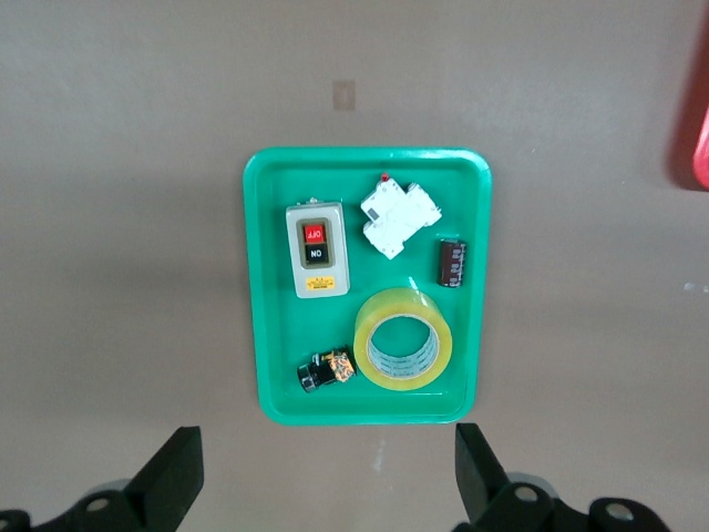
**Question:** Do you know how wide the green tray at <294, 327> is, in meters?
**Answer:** It measures about 0.262m.

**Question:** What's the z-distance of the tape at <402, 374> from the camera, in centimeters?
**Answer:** 49.8cm or so.

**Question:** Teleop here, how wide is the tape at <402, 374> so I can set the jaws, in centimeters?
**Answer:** Best guess: 10.7cm.

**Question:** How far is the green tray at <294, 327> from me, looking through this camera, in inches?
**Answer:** It's roughly 20.6in from the lens.

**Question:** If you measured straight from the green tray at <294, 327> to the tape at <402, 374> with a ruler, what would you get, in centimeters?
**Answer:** Best guess: 14.1cm.

